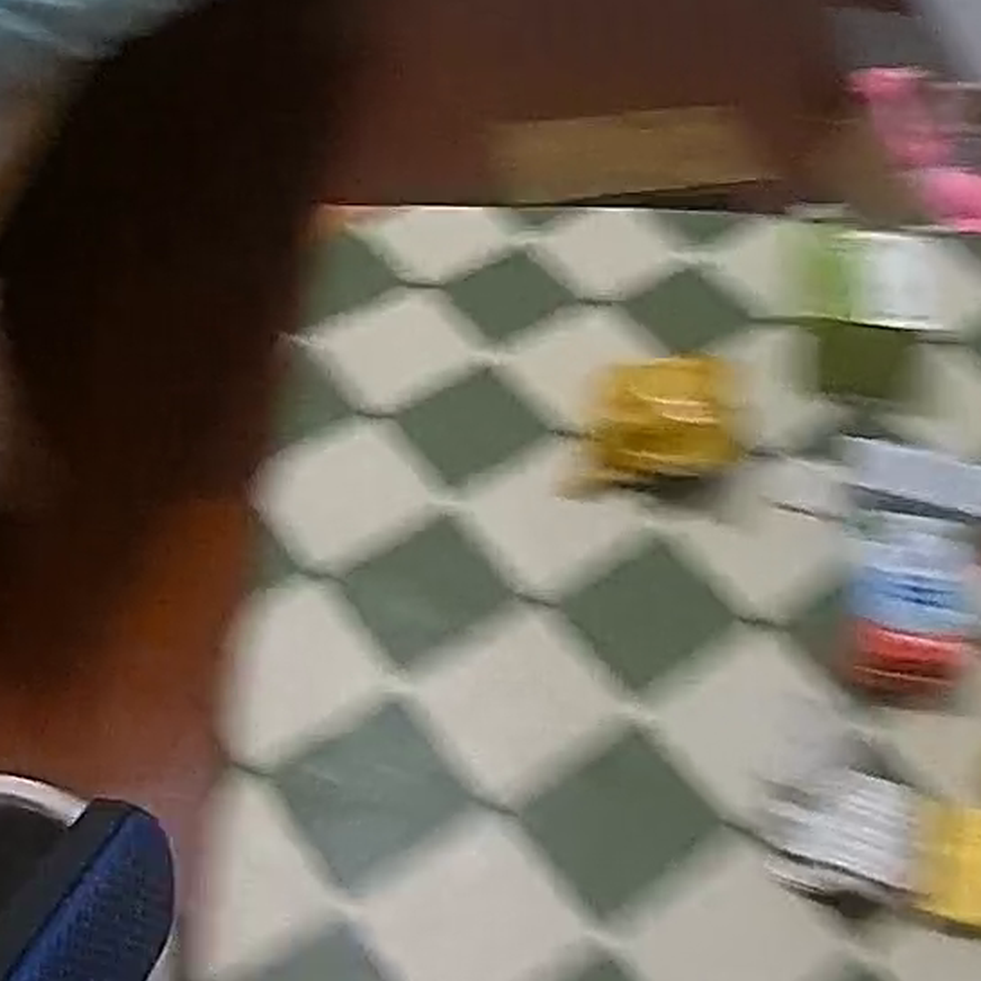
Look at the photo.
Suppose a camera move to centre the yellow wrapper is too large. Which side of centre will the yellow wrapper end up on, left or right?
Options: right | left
left
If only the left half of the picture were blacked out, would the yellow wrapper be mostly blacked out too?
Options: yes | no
no
